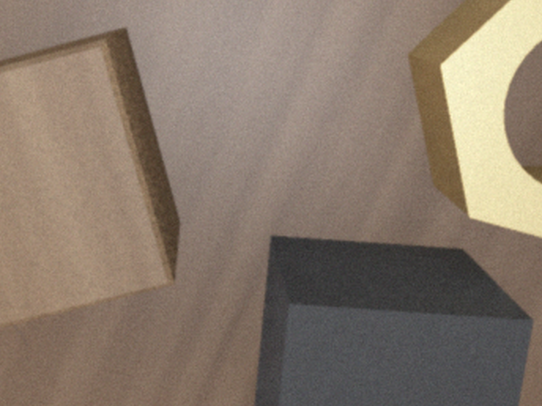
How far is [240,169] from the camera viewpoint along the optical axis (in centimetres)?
14.4

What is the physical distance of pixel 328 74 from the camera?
0.465 ft

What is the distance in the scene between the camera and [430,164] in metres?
0.145

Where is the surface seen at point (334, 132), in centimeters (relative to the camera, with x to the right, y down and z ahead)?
(1.0, -1.1, 14.4)

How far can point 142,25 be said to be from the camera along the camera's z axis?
0.137 metres

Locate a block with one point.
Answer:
[386,386]

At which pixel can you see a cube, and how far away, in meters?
[25,184], 0.109 meters

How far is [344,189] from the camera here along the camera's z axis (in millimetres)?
146

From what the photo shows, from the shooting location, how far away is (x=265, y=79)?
141 mm

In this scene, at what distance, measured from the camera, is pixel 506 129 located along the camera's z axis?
0.479 feet

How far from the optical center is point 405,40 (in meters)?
0.141
